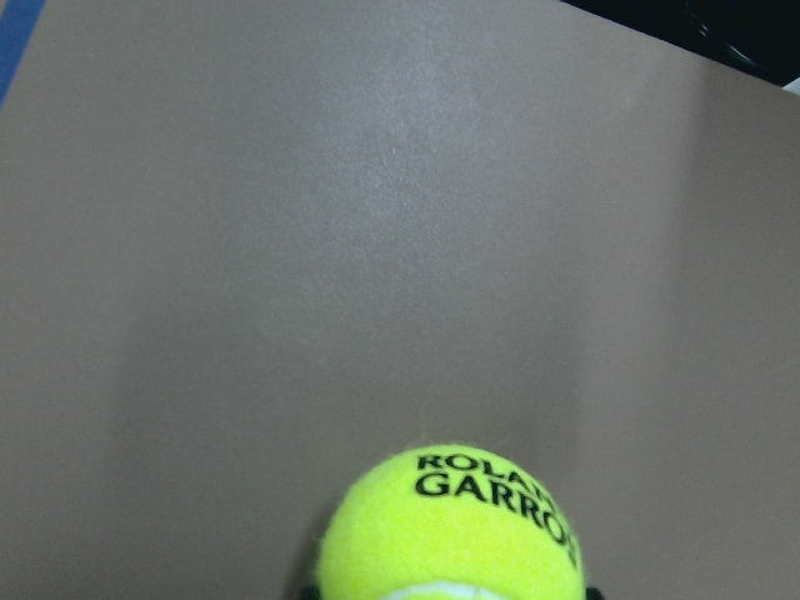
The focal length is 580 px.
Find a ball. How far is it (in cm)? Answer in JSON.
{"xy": [445, 521], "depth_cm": 13.3}
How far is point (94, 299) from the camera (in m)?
0.175
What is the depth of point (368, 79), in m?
0.205
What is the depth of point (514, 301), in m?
0.203
